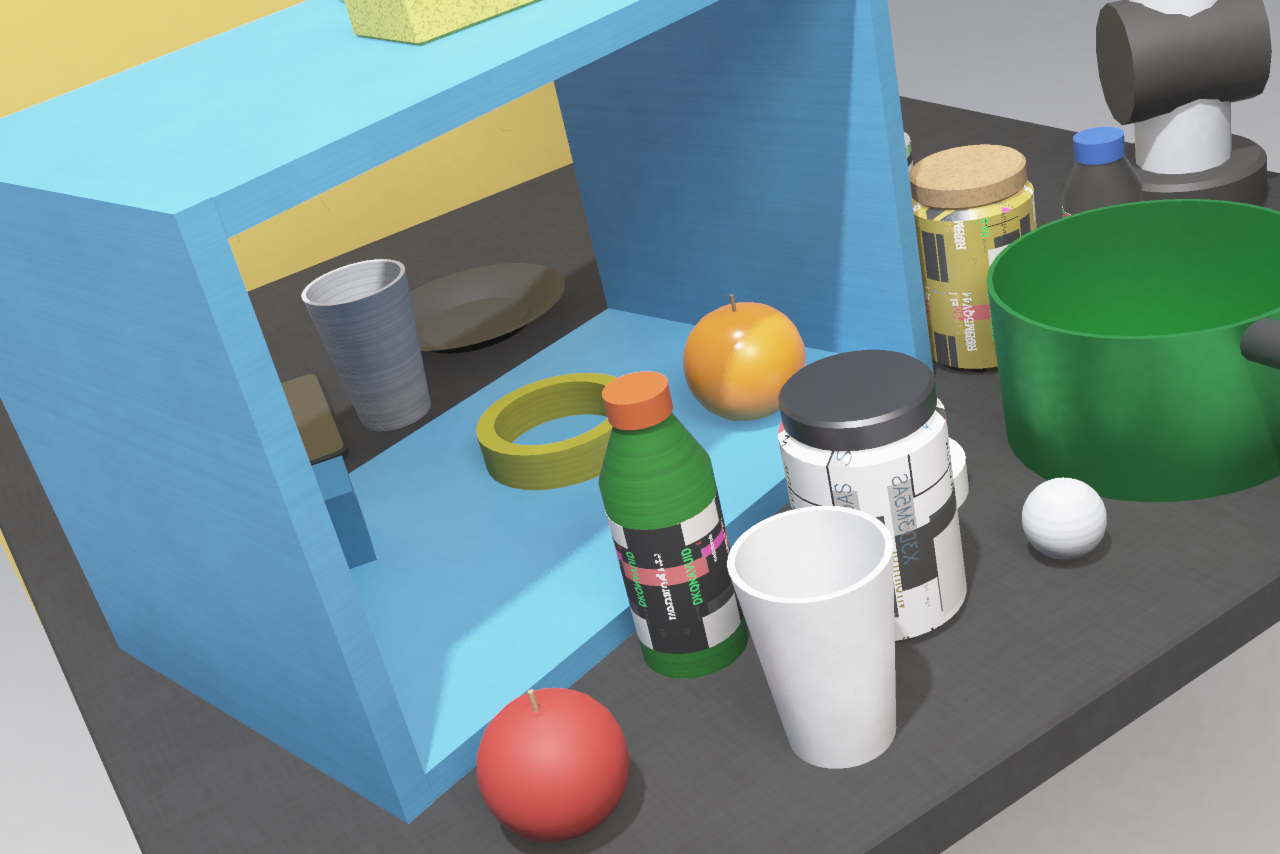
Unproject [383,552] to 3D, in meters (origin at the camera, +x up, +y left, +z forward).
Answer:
(-0.071, 0.145, 0.817)

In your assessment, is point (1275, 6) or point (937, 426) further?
point (1275, 6)

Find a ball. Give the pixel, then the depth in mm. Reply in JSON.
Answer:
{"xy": [1064, 518], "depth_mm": 685}

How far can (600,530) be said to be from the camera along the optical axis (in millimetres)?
790

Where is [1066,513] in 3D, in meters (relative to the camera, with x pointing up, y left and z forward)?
(-0.041, -0.202, 0.685)

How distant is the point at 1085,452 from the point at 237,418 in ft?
1.394

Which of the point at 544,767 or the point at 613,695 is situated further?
the point at 613,695

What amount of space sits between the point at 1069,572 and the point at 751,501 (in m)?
0.172

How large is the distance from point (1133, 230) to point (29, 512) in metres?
0.740

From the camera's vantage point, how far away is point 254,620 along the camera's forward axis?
25.48 inches

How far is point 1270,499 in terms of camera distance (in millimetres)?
716

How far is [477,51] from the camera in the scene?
0.625 metres

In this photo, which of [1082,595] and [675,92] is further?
[675,92]

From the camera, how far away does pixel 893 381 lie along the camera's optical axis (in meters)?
0.645

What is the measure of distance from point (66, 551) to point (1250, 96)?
842mm

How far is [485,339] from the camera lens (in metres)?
1.040

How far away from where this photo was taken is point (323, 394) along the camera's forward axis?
1041 millimetres

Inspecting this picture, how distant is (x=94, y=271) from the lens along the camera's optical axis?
22.68 inches
